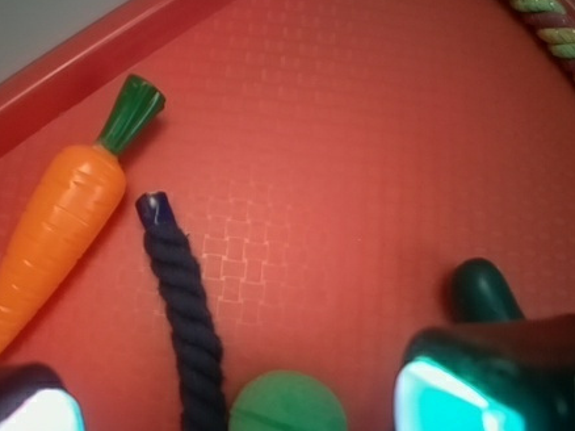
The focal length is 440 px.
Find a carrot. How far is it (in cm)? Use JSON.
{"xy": [79, 191], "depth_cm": 15.8}
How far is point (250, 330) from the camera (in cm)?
17.5
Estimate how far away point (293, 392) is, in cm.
14.3
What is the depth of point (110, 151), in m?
0.166
